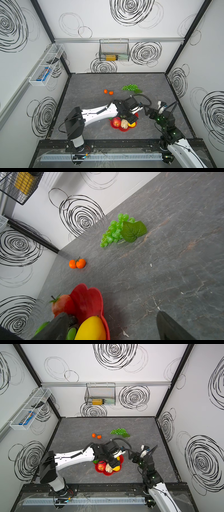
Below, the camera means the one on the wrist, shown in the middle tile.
Along the tool axis, the lemon at column 89, row 333 sits beyond the tool tip by 0.05 m.
Relative to my fingers, the lemon at column 89, row 333 is on my left.
In my own camera frame, to point at the lemon at column 89, row 333 I have to go down.
